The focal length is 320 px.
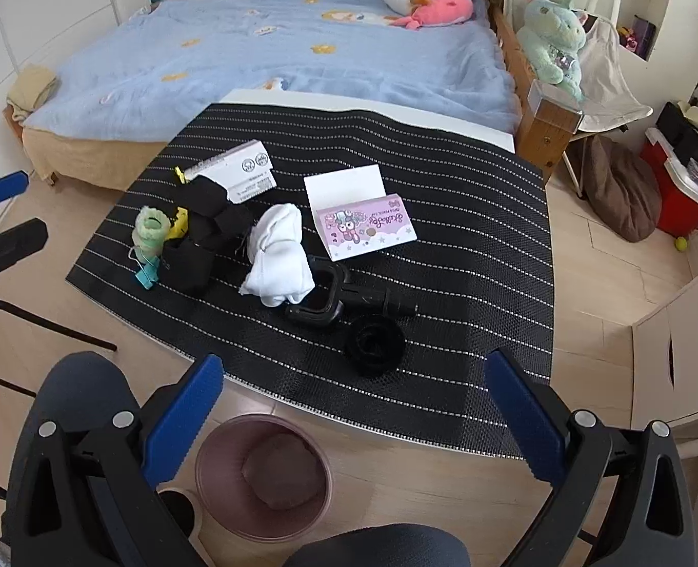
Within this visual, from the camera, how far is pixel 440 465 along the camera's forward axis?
56.6cm

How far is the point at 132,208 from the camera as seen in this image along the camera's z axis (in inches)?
10.30

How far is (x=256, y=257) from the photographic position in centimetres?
18.1

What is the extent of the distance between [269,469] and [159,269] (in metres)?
0.51

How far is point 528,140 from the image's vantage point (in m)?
0.32

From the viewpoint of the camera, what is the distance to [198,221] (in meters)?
0.19

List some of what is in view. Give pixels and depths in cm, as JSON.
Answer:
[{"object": "counter", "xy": [480, 266], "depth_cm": 22.1}, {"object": "waste bin", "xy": [208, 491], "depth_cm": 37.8}]

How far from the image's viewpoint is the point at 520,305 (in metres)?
0.21

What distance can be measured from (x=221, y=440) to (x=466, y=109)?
0.62 metres

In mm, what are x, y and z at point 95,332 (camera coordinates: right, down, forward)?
(-746, 158, 703)

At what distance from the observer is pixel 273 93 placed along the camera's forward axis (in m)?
0.36

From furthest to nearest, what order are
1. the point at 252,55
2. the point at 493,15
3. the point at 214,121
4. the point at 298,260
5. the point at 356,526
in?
the point at 493,15
the point at 252,55
the point at 356,526
the point at 214,121
the point at 298,260

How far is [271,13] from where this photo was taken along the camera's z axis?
33.14 inches

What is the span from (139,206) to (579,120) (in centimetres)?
50.4

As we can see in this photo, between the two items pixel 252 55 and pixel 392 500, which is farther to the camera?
pixel 252 55

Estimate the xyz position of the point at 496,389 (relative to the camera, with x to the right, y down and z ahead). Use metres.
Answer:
(0.051, 0.037, 0.096)

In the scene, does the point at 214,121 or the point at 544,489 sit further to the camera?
the point at 544,489

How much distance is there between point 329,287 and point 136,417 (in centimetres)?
16.1
